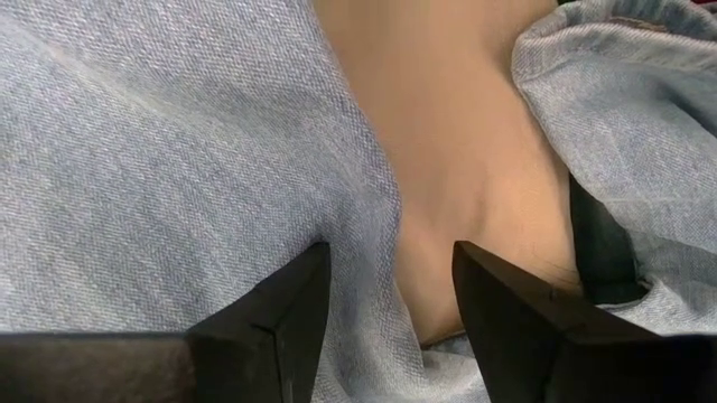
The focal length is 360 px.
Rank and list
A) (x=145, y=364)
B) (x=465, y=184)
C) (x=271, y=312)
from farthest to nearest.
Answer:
1. (x=465, y=184)
2. (x=271, y=312)
3. (x=145, y=364)

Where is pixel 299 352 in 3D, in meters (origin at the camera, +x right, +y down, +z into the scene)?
(-0.011, 0.029, 0.071)

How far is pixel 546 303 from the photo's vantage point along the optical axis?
0.067 meters

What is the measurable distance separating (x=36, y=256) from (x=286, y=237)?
0.227ft

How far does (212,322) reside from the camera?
0.198ft

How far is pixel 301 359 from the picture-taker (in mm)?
72

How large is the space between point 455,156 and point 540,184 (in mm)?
42

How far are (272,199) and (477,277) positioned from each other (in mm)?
59

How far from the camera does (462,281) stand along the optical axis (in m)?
0.103

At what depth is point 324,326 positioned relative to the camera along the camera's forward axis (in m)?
0.093

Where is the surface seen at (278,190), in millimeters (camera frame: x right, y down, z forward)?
(-22, -3, 103)

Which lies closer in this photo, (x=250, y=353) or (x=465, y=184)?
(x=250, y=353)

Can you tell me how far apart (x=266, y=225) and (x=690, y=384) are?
0.092 m

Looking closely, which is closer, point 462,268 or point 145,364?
point 145,364

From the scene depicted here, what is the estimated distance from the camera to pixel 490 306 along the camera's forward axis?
8.6 centimetres

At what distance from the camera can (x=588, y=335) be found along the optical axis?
0.057m

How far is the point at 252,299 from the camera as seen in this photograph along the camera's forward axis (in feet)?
0.226

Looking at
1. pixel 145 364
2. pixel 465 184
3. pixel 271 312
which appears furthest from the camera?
pixel 465 184

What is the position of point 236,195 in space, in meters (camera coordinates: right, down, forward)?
(-0.034, -0.002, 0.104)

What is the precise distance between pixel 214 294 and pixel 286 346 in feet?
0.184

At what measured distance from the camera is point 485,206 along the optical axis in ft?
0.485

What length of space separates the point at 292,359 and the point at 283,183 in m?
0.050

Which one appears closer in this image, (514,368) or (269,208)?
(514,368)
